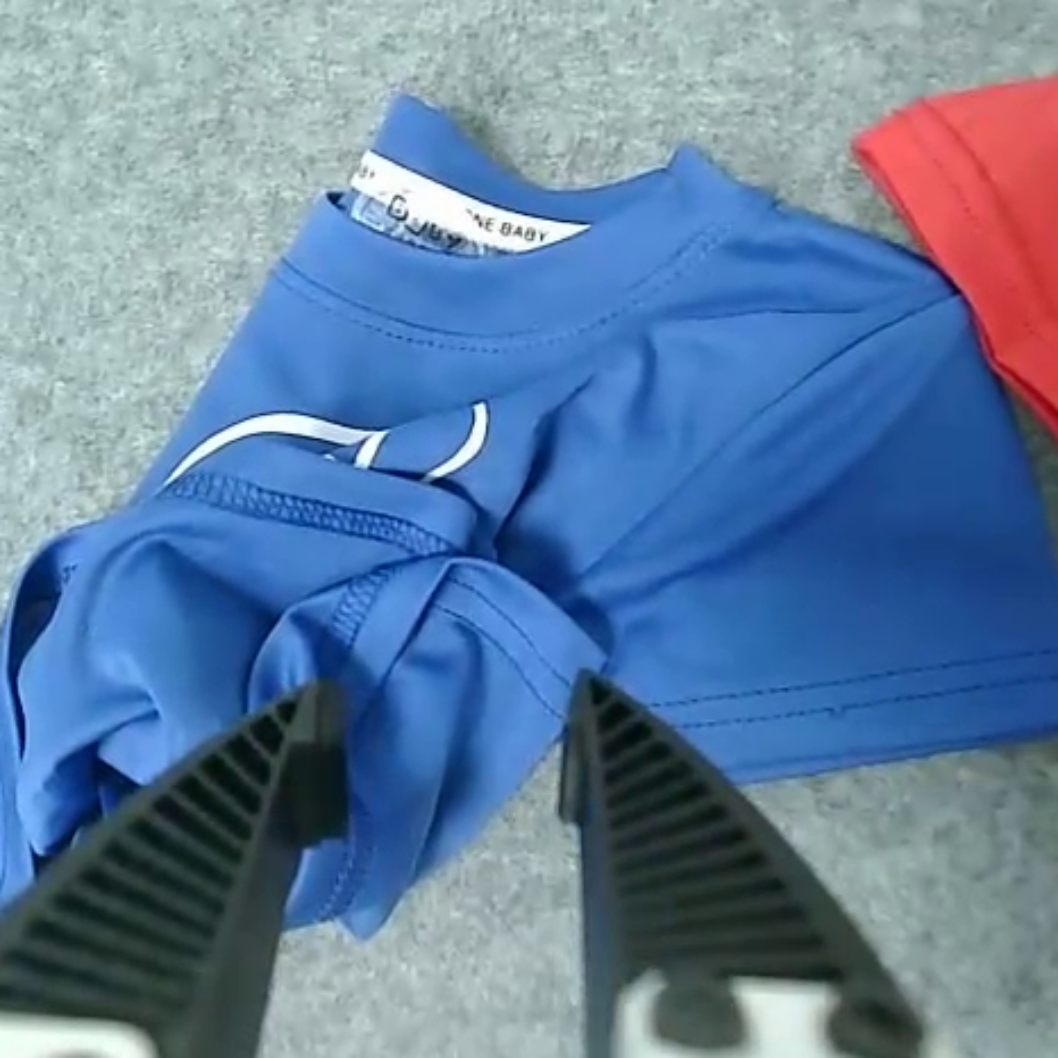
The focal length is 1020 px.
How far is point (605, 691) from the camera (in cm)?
12.3
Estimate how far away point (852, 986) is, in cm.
7.9
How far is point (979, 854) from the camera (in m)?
0.23
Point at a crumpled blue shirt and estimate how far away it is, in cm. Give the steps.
Pixel: (750, 484)
Endpoints: (0, 626), (980, 345)
Apparent span = sqrt((980 - 0)^2 + (626 - 345)^2) = 1019 px
Physical span: about 23.9 cm
Depth = focal length * physical span / apparent span = 1020 * 23.9 / 1019 = 23.9 cm
